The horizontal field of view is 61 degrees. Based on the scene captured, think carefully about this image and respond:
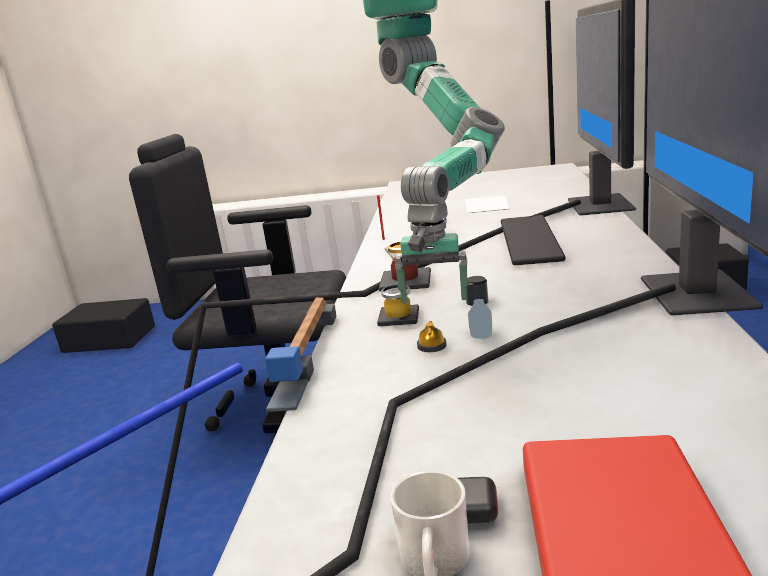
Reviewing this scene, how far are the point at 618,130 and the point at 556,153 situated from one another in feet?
5.925

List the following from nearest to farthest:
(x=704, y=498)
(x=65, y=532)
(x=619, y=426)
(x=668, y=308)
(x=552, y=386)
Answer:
(x=704, y=498) < (x=619, y=426) < (x=552, y=386) < (x=668, y=308) < (x=65, y=532)

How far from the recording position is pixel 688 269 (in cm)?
135.3

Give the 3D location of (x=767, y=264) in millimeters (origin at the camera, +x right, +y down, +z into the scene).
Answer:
(2020, -124, 3404)

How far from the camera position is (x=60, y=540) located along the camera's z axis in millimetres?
2036

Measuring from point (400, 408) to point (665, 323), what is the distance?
0.576m

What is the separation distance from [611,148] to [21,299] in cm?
329.1

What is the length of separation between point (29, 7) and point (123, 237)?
4.413ft

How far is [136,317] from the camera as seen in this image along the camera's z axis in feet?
11.516

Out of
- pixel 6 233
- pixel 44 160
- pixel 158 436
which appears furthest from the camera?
pixel 44 160

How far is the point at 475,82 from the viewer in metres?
3.457

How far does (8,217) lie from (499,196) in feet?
9.170

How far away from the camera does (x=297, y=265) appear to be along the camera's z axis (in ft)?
12.283

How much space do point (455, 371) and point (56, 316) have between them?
3518mm

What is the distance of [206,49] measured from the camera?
353.2cm

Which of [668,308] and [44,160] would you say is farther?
[44,160]

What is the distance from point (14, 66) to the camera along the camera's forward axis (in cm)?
366.7

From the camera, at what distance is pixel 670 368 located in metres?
1.116

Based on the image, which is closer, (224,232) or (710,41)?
(710,41)

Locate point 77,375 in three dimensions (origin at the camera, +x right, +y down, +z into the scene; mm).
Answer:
(-1521, 434, 3208)

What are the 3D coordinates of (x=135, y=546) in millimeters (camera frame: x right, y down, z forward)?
(-756, 786, 1966)

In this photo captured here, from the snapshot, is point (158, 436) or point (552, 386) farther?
point (158, 436)

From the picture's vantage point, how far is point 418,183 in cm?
120.2
